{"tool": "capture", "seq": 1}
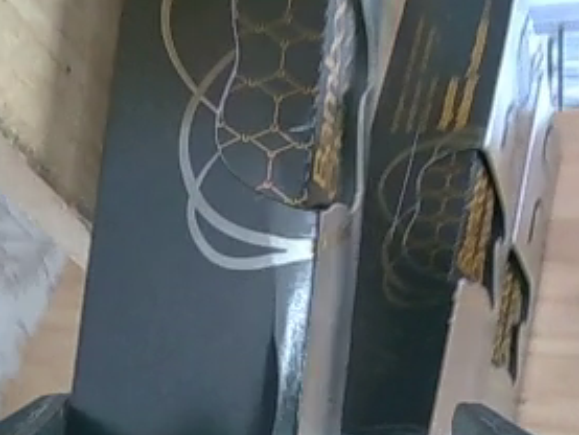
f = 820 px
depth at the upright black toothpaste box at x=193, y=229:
143 mm
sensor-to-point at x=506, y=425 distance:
126 mm
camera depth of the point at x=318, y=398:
149 mm
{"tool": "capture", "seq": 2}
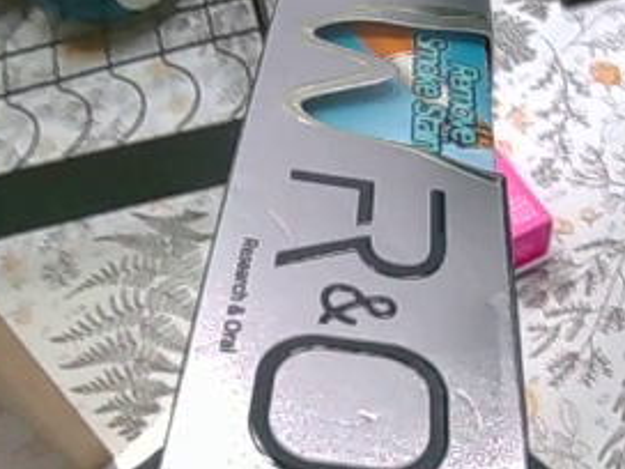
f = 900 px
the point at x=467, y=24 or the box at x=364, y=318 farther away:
the point at x=467, y=24
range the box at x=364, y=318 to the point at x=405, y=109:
54 mm
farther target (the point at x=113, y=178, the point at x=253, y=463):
the point at x=113, y=178
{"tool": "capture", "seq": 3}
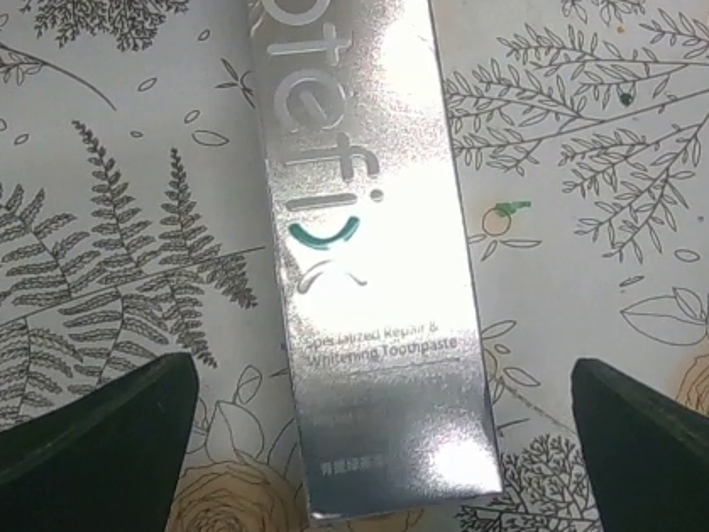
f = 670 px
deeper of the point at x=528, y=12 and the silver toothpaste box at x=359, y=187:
the point at x=528, y=12
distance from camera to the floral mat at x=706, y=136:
194 mm
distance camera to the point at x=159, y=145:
189 mm
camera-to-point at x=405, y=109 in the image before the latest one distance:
170 mm
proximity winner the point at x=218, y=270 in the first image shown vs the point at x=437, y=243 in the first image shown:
the point at x=218, y=270 in the first image shown
